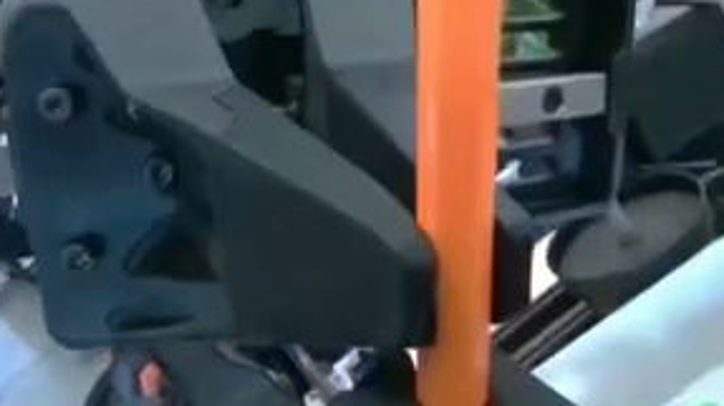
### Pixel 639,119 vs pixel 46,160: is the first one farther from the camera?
yes

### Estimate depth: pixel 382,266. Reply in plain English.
Around 0.087 m.

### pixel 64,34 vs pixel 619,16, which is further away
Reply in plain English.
Pixel 619,16 is further.

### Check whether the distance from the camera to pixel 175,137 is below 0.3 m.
yes

